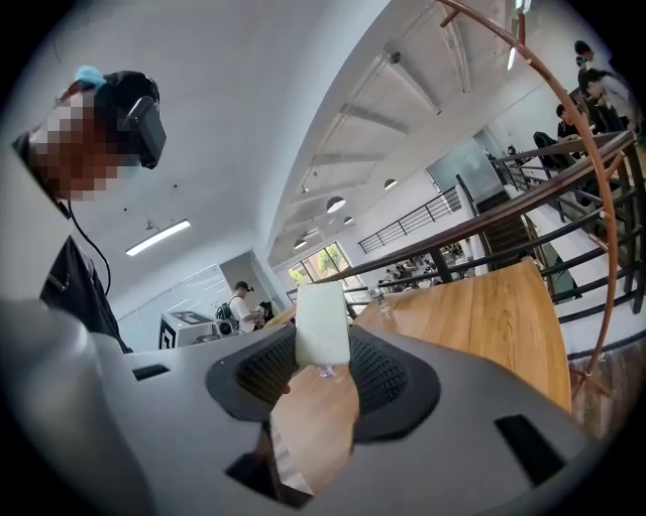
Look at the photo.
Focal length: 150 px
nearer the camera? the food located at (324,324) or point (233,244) The food located at (324,324), it seems.
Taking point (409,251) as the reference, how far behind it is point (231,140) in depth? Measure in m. Around 0.76 meters, I think.
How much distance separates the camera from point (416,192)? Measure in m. 4.61 meters.
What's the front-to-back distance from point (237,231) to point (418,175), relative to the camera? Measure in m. Looks like 1.10 meters.
